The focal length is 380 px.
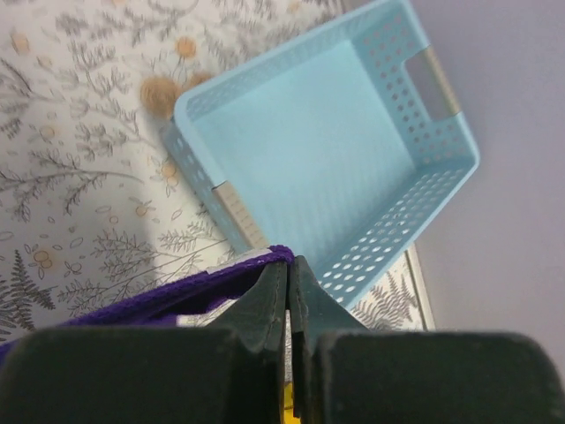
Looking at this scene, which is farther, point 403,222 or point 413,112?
point 413,112

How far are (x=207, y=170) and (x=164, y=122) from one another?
0.337ft

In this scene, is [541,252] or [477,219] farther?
[477,219]

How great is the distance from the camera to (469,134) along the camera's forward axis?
425 mm

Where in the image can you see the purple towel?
[92,318]

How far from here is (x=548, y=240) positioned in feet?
1.321

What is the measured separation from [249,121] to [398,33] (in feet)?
0.637

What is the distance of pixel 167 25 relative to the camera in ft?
1.147

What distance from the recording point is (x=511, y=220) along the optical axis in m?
0.429

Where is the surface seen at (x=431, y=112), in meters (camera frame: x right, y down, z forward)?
(0.172, -0.115, 0.439)

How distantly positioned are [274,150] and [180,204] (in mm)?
111

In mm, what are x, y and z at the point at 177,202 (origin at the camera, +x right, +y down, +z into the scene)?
(-91, -8, 336)

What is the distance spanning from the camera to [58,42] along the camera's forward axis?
0.993 feet

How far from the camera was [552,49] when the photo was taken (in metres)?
0.359

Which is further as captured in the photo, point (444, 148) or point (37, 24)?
point (444, 148)

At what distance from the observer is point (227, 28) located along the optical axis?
38.0 centimetres

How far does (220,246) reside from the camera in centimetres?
35.2

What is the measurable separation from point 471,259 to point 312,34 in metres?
0.340
